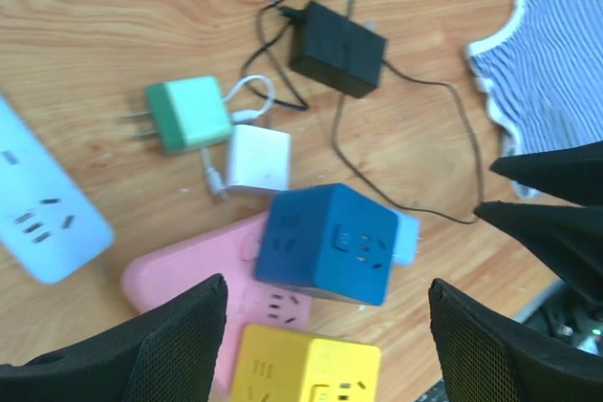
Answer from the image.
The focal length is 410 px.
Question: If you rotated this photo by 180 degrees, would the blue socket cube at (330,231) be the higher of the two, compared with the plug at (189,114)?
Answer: yes

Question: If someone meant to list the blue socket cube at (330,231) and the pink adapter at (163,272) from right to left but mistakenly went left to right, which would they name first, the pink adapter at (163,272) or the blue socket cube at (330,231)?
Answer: the pink adapter

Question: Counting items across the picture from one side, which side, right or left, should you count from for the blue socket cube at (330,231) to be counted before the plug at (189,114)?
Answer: right

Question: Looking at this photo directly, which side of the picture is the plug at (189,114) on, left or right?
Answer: left

